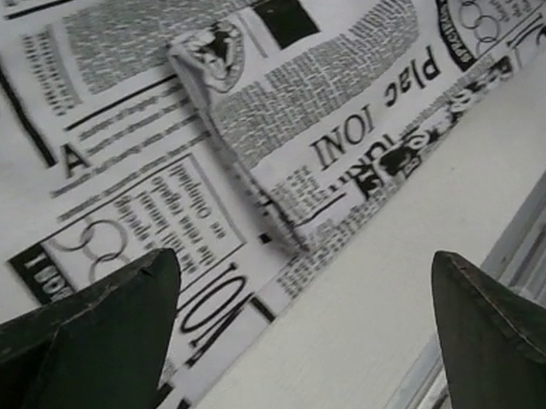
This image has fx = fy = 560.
Camera distance of the spot at pixel <488, 141>? Answer: 41.2 cm
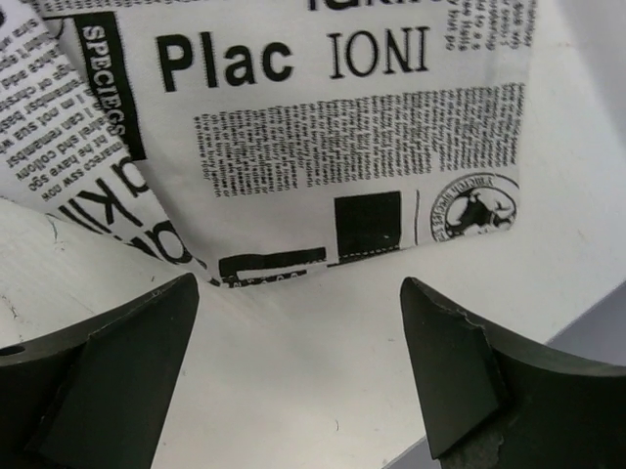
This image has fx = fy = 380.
Camera distance of the spot at pixel <603, 35>? Answer: 17.5 cm
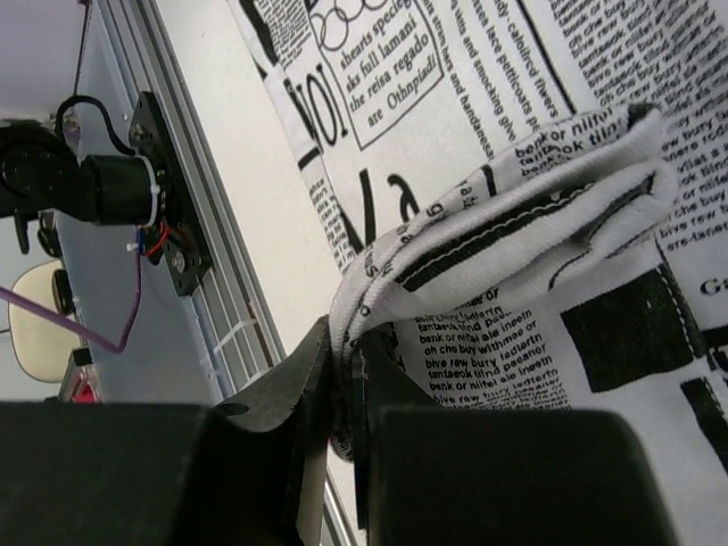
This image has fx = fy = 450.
Camera distance of the spot at pixel <526, 336>? Answer: 14.7 cm
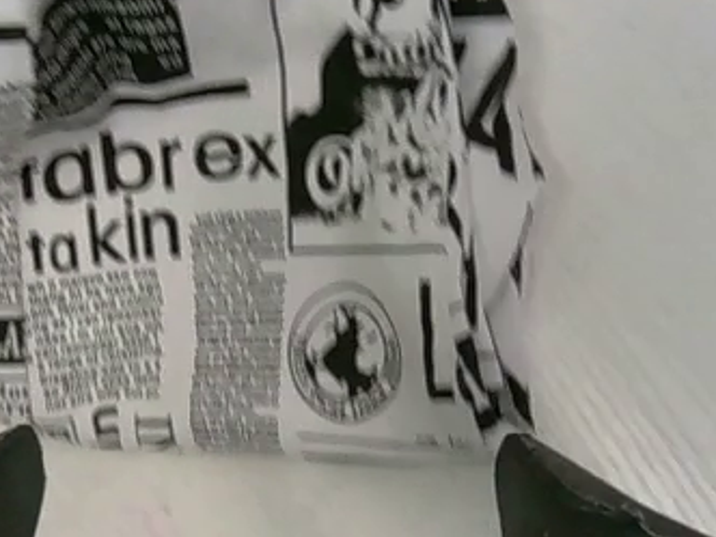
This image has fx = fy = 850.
Camera distance of the spot at pixel <309, 324>? Answer: 31.4 cm
